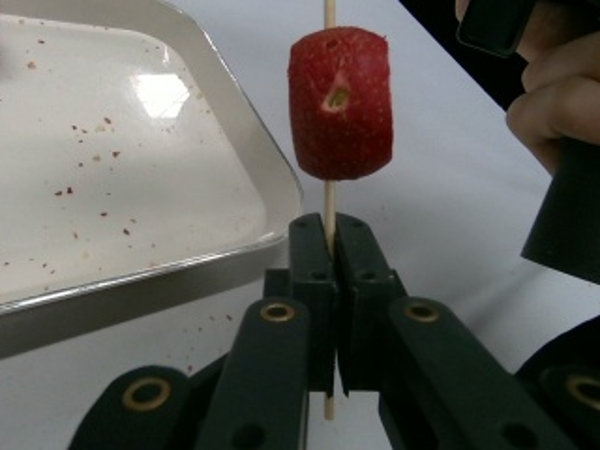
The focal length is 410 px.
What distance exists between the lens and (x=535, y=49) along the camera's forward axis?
0.131 metres

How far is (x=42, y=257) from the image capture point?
0.382ft

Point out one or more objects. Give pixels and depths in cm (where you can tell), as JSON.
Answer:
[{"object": "thin wooden skewer", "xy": [330, 201]}, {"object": "white tray", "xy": [195, 51], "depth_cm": 20.1}]

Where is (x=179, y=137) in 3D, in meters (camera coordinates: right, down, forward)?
(-0.052, -0.037, 0.172)

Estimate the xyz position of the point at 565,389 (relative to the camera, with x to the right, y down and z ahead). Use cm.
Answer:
(3.6, 2.2, 5.6)

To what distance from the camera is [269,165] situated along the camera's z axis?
0.174 meters

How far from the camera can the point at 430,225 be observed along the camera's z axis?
0.751 ft

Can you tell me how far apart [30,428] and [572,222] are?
0.148 metres

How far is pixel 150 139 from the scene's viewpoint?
0.164m

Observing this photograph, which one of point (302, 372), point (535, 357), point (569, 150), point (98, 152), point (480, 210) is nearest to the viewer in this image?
point (302, 372)

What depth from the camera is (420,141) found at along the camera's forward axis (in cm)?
28.5

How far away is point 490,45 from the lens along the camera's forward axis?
0.121m

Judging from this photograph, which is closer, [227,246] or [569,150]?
[569,150]

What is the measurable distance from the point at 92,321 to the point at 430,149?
241 millimetres

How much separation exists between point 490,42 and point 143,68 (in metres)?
0.147

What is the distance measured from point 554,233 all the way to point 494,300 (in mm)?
113

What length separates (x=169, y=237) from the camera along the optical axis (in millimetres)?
141

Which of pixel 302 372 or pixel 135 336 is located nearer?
pixel 302 372
